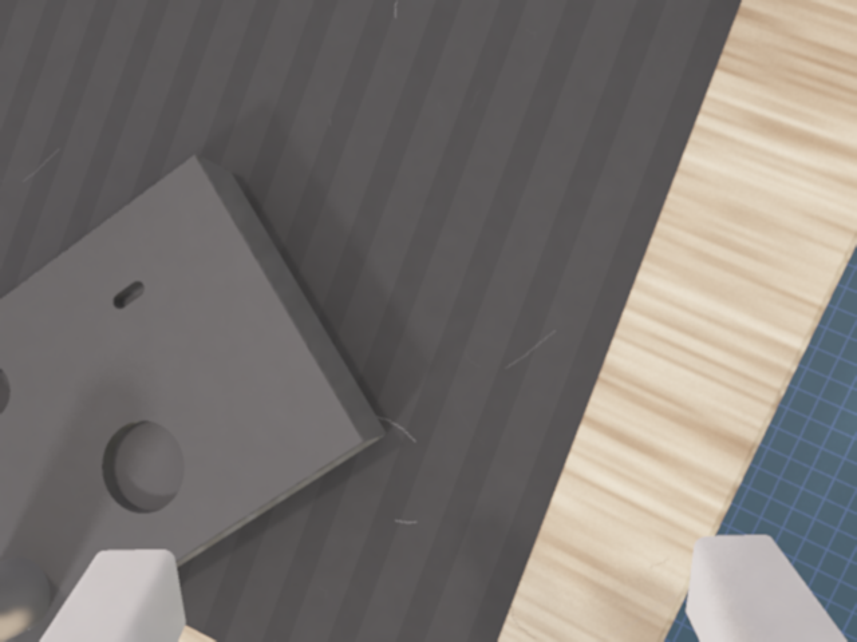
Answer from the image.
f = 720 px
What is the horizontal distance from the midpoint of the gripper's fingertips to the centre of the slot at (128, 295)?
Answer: Approximately 0.122m.
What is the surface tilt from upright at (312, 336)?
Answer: Approximately 0 degrees.
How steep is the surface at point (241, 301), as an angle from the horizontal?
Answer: Approximately 0 degrees.
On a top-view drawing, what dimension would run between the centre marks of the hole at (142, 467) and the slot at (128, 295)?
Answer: Approximately 0.051m.
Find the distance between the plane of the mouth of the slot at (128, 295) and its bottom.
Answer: Approximately 0.004m.
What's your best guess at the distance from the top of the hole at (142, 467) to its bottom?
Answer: Approximately 0.005m.
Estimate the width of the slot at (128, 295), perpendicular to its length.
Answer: Approximately 0.005m.
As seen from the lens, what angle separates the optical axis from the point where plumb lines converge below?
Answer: Approximately 13 degrees.
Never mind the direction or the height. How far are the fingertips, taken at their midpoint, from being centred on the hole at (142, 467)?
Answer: Approximately 0.105m.
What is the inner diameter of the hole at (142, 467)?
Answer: Approximately 0.027m.
